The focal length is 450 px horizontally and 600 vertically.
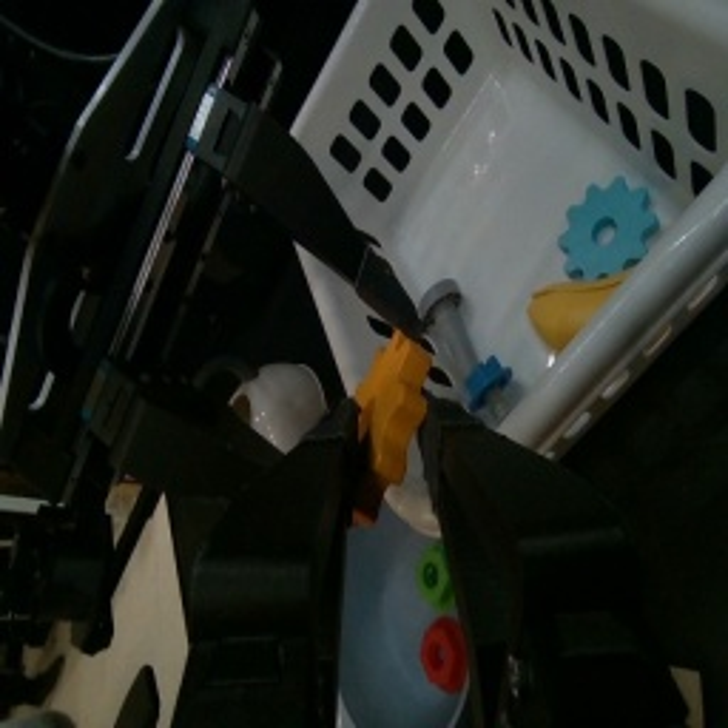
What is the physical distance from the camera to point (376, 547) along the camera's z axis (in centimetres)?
34.7

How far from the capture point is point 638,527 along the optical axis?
0.236 meters

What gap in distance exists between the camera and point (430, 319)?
0.332 m

